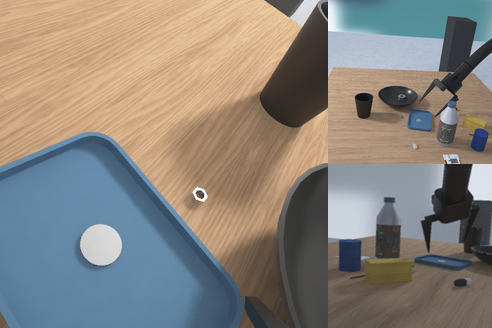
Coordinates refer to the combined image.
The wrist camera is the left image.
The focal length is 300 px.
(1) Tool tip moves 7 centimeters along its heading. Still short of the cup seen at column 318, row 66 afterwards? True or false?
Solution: True
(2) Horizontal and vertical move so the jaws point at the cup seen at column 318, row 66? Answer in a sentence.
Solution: Lining the jaws up with the cup seen at column 318, row 66 requires a translation of 15.2 centimeters right and 10.7 centimeters up.
